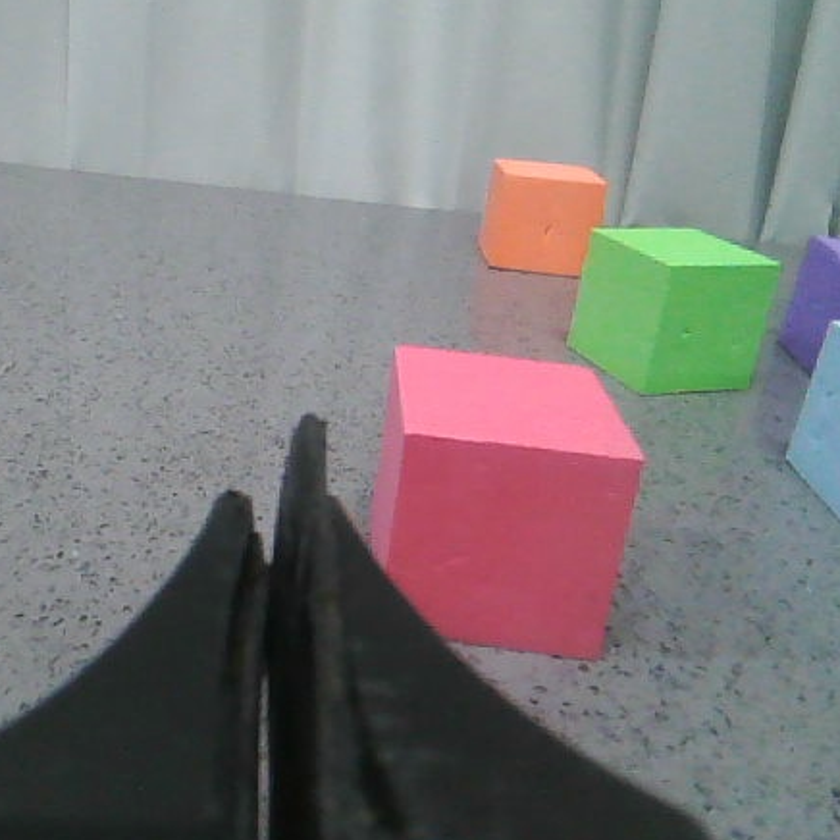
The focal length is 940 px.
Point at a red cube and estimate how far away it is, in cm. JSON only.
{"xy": [503, 498], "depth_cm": 24.0}
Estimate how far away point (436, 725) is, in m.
0.07
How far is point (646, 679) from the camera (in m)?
0.25
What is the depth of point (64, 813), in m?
0.05
